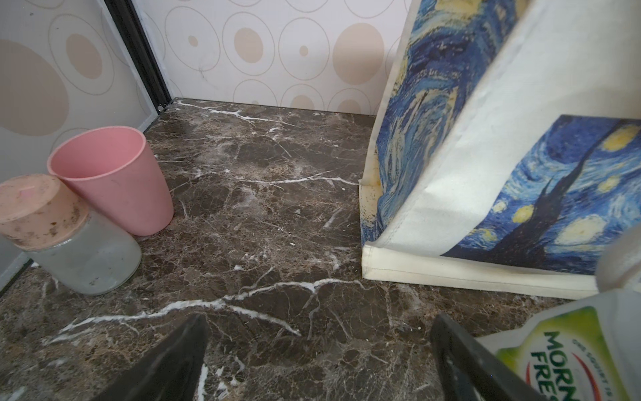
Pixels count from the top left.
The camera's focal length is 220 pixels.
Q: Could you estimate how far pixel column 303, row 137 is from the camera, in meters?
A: 0.434 m from the camera.
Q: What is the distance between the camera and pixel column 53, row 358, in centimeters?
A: The depth is 20.0 cm.
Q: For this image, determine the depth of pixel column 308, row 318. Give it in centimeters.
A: It's roughly 23.5 cm from the lens.
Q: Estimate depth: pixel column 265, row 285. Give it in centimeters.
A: About 25.2 cm.
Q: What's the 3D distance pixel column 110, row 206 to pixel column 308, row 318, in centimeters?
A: It comes to 22.4 cm.
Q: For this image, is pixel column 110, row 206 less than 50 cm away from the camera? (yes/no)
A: Yes.
